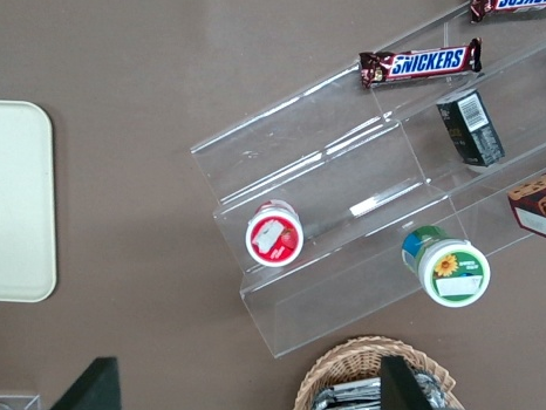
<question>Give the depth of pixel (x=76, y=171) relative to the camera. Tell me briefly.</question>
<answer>About 0.583m from the camera.</answer>
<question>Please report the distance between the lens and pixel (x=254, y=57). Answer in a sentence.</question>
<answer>The depth is 0.549m.</answer>
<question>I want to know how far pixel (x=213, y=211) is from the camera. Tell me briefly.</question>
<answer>Looks like 0.580m.</answer>
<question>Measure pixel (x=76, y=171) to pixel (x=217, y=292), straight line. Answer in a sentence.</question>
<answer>I get 0.231m.</answer>
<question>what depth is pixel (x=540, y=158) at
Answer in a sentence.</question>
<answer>Its depth is about 0.542m.</answer>
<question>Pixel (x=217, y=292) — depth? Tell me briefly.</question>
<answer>Roughly 0.603m from the viewpoint.</answer>
